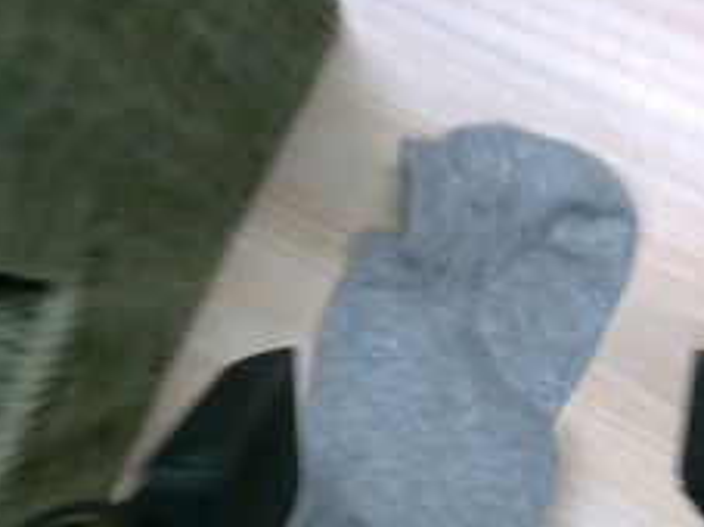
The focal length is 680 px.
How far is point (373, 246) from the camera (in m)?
0.191
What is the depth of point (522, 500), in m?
0.188
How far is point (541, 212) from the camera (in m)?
0.186
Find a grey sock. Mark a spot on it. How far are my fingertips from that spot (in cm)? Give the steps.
Where the fingertips would meet: at (486, 395), depth ≈ 11.2 cm
Grey sock: at (472, 302), depth ≈ 19.0 cm
Forward = object depth − fingertip depth = 19.0 − 11.2 = 7.8 cm
Right of the fingertips ≈ 0.2 cm
Down from the fingertips ≈ -2.2 cm
Total distance = √(forward² + right² + down²) = √(7.8² + 0.2² + (-2.2)²) = 8.1 cm
